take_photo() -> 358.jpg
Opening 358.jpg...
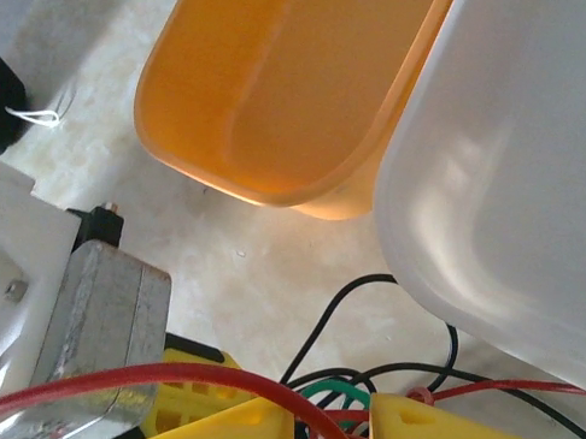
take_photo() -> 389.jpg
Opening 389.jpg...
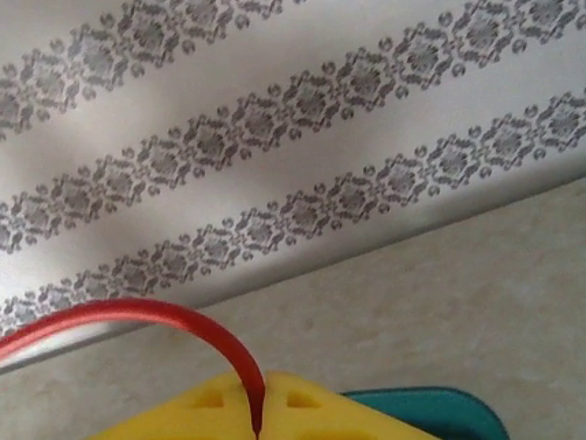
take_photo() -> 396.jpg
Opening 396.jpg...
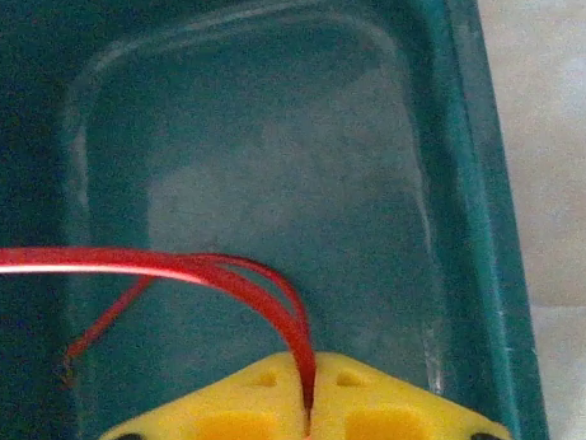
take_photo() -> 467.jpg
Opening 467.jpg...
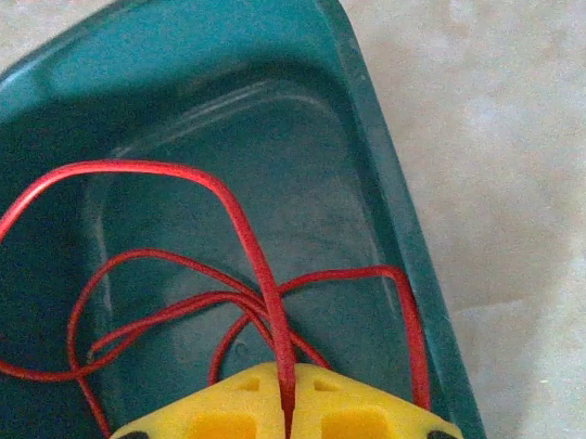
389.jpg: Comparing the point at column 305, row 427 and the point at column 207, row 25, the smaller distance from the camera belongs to the point at column 305, row 427.
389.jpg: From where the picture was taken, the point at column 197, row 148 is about 23.2 in away.
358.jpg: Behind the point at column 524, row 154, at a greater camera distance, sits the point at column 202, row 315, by 3.0 in.
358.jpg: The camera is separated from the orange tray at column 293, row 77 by 12.0 in.
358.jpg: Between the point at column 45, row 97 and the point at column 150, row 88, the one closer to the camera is the point at column 150, row 88.
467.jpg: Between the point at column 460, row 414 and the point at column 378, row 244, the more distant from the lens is the point at column 378, row 244.
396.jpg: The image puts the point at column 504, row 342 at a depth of 3.7 in.
